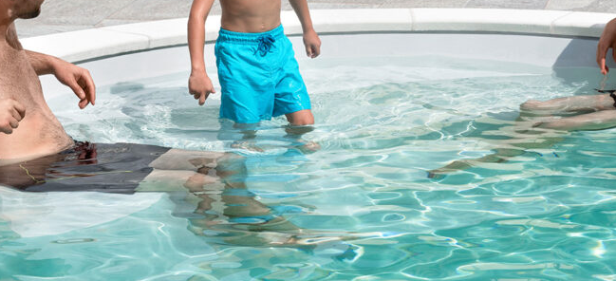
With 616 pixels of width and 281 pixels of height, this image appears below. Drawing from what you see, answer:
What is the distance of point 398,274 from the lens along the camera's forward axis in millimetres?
4100

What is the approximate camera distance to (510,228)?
450 centimetres

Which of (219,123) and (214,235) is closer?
(214,235)

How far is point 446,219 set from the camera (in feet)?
15.0

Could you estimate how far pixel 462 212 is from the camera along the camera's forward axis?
4.65 m

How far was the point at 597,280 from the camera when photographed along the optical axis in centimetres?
403

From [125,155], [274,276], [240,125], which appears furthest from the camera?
[240,125]

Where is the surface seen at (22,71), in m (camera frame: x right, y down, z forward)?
(-1.09, -0.26, 4.40)

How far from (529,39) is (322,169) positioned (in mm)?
2237

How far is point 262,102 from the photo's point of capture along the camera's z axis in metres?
5.49

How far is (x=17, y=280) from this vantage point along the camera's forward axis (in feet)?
13.3

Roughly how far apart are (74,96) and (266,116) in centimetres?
125

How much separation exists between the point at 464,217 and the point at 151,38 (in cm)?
253

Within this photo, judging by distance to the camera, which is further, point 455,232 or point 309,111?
point 309,111

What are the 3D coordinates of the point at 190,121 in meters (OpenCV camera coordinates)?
(-0.60, -0.10, 5.89)

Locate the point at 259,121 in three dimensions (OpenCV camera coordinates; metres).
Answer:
(-0.23, -0.09, 5.55)

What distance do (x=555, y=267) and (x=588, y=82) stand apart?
8.77 ft

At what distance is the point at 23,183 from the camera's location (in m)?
4.39

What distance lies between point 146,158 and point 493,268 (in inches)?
59.6

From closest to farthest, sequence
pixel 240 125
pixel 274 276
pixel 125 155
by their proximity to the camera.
pixel 274 276
pixel 125 155
pixel 240 125

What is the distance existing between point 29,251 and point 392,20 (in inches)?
129

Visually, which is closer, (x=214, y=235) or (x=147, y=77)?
(x=214, y=235)

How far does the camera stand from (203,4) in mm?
5082
